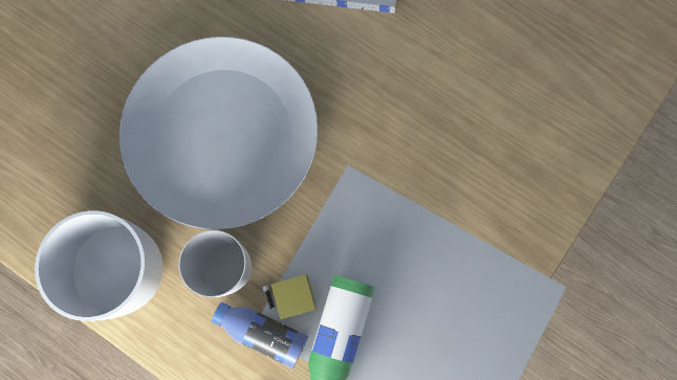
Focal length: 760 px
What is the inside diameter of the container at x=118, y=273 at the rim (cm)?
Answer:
13 cm.
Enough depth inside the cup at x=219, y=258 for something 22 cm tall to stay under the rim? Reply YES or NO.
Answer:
NO.
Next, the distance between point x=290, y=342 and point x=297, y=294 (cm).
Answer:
6 cm.
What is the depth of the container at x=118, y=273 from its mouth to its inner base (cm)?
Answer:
10 cm.
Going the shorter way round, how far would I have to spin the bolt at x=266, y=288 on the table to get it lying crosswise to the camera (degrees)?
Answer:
71°.
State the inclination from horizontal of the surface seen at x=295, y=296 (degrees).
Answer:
0°.
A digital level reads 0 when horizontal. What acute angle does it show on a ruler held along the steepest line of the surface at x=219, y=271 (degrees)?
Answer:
0°.
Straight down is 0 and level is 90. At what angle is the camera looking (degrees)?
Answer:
9°.
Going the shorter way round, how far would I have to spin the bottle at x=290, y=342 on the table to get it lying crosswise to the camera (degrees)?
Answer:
25°.
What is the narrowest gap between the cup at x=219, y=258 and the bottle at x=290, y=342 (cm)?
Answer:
1 cm.
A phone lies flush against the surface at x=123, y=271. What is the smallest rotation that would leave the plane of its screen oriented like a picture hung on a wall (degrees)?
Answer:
90°.
